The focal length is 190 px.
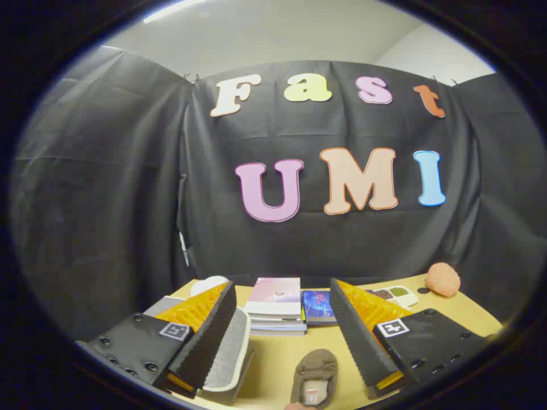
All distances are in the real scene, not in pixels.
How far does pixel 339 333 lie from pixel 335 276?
1.343 ft

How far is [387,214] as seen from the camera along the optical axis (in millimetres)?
727

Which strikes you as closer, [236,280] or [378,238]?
[378,238]

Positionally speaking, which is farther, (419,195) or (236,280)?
(236,280)

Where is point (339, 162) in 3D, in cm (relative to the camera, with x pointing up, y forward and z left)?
(22.0, 76.5, -28.8)

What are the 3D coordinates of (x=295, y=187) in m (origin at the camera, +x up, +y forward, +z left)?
(0.089, 0.817, -0.096)

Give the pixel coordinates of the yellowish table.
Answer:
(464, 312)

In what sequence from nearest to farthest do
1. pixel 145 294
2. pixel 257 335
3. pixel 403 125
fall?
pixel 257 335 → pixel 145 294 → pixel 403 125

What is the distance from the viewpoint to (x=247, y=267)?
2.855 feet

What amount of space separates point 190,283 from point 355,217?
2.858 feet

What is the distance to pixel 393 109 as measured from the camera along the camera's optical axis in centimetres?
69.8

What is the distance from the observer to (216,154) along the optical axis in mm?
889

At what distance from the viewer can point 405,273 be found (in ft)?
2.26

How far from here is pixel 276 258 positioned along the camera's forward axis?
0.84 meters

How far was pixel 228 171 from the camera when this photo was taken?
882 millimetres

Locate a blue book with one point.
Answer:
(318, 307)

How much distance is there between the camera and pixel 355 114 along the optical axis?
0.74 meters

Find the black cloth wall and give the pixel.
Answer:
[105, 188]

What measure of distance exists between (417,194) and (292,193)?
611mm

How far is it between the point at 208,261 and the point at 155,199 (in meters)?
0.46
